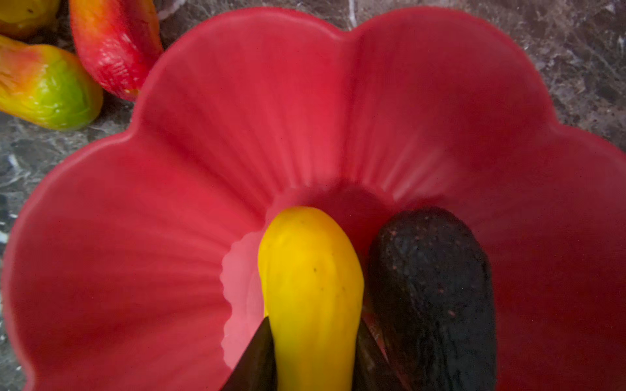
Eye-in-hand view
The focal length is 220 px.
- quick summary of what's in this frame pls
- A wrist-camera view of dark gripper fingers around a yellow fruit-like item over a red scalloped bowl, with a dark oval item beside it and more colorful fruit-like items on a grey marbled surface.
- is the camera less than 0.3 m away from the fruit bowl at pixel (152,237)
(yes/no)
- yes
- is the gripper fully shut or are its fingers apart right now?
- Its fingers are apart, with a yellow item between them.
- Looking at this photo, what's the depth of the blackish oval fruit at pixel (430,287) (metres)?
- around 0.089 m
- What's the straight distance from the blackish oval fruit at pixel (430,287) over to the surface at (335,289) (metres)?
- around 0.042 m
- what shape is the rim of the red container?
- The rim is scalloped, like flower petals.
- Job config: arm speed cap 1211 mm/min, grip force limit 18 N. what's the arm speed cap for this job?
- 1211 mm/min
